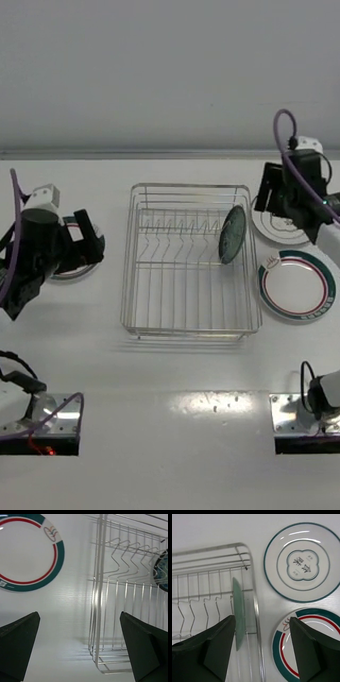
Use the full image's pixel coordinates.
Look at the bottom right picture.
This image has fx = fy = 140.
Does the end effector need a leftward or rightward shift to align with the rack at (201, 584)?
left
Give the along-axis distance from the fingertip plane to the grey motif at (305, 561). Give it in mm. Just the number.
226
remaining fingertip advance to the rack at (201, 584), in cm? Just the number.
20.5
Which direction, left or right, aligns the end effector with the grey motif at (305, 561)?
right
